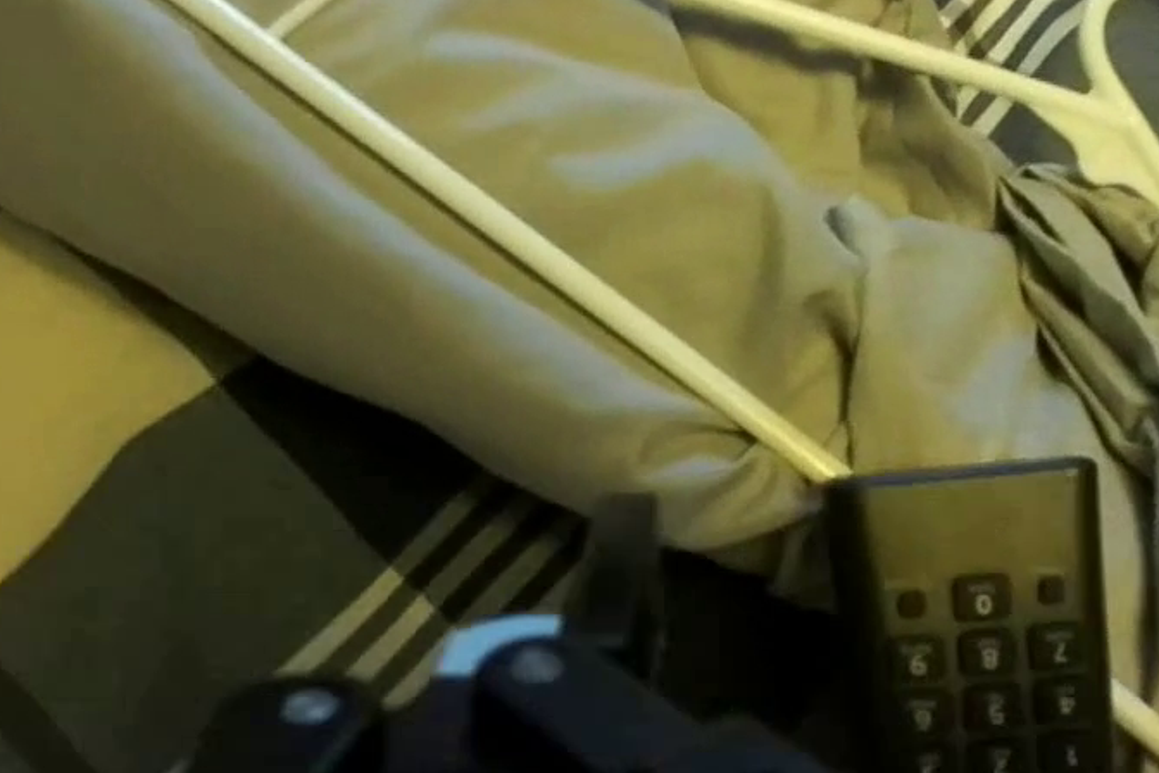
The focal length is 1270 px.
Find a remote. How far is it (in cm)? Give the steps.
Pixel: (964, 542)
Edges: (855, 656), (1104, 631)
Apparent span = √((1104 − 855)² + (656 − 631)²) = 250 px
Real span ≈ 4.7 cm
Depth = focal length × real span / apparent span = 1270 × 4.7 / 250 = 23.9 cm
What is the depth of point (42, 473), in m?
0.283
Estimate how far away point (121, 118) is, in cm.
25.4
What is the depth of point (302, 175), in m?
0.251
